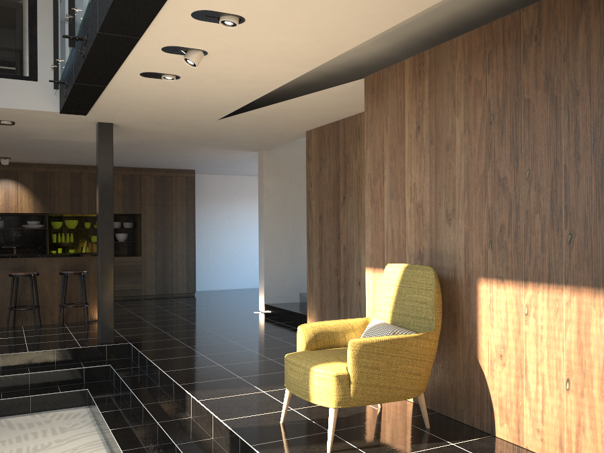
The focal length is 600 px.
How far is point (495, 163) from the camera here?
385 centimetres

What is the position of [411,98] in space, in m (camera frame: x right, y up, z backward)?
(0.85, 1.00, -4.64)

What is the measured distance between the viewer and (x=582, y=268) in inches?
129

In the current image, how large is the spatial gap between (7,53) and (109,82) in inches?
987

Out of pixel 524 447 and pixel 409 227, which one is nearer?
pixel 524 447

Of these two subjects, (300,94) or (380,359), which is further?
(300,94)

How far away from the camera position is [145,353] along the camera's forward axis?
663cm

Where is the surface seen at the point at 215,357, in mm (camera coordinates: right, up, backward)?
(-922, -1404, -6352)

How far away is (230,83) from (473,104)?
2.33 metres

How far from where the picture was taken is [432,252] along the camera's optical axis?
4411 millimetres

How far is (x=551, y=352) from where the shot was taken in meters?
3.45

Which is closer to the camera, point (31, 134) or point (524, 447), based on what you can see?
point (524, 447)

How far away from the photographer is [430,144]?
14.6 feet

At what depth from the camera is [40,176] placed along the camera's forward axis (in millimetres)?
11442

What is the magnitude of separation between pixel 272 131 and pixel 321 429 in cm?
483

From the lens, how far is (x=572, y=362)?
3.33m

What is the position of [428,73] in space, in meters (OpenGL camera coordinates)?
(0.94, 1.14, -4.45)

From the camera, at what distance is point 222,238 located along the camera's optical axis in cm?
1400

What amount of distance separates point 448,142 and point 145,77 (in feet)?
8.79

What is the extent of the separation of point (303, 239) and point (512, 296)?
21.3 ft

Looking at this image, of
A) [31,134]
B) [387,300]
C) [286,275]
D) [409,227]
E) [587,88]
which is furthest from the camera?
[286,275]

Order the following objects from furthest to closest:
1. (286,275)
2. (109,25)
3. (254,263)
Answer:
(254,263) > (286,275) > (109,25)

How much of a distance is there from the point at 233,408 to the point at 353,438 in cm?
109
